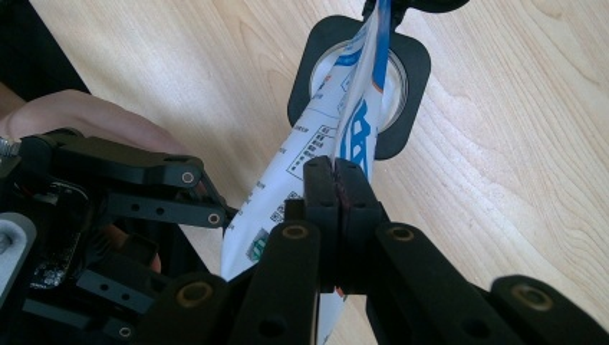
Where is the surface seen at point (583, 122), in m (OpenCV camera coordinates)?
(0.235, -0.042, 0.260)

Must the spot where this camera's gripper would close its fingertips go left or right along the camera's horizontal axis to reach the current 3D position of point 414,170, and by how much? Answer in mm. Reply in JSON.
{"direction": "right", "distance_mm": 85}

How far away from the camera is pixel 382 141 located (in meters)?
0.182

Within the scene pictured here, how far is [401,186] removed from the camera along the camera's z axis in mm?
266

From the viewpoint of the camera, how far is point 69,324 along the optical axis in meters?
0.139

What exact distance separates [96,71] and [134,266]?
0.192m

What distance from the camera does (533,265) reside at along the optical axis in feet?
0.888

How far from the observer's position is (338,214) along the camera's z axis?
8.3 centimetres

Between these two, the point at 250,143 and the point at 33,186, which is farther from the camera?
the point at 250,143

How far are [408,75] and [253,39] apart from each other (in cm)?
14.0

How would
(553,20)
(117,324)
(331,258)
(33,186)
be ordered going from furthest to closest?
(553,20)
(117,324)
(33,186)
(331,258)

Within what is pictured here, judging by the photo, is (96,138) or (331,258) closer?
(331,258)

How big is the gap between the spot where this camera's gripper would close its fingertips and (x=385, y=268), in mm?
47

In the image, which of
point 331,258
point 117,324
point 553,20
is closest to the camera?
point 331,258

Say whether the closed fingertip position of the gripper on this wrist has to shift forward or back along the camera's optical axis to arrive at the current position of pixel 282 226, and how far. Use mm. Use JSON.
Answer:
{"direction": "back", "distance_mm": 37}

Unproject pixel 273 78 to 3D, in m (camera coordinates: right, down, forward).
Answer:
(-0.025, -0.078, 0.260)

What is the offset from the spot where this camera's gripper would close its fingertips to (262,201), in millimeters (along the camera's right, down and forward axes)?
(-29, 7, 36)

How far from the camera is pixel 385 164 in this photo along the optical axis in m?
0.265

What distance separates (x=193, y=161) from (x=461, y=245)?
24.0 centimetres

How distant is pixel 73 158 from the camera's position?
11.4cm

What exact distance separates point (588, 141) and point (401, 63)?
0.671 ft

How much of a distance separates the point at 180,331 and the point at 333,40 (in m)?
0.167

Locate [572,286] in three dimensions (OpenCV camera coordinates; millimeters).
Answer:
(235, 100, 272)

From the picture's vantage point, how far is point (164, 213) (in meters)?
0.130

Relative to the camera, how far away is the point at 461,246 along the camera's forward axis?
0.885 ft

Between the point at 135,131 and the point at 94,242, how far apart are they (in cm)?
6.5

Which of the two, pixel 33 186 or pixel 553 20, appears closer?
pixel 33 186
